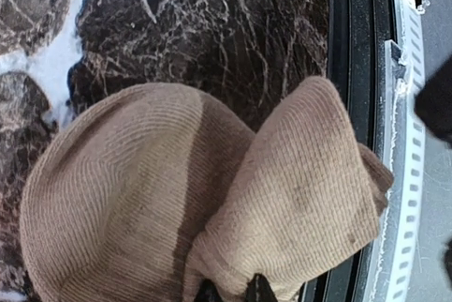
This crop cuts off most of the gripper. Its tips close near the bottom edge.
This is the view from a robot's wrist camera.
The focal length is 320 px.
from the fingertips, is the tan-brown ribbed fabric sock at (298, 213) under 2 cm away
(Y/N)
N
